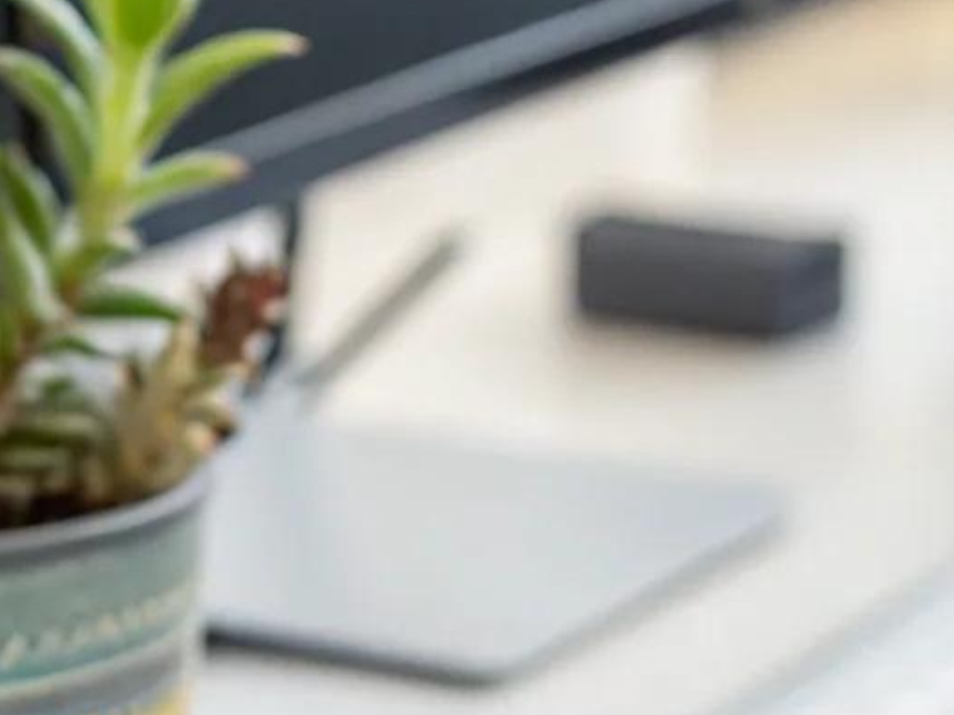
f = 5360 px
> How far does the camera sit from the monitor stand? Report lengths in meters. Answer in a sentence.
I'd estimate 1.136 m.
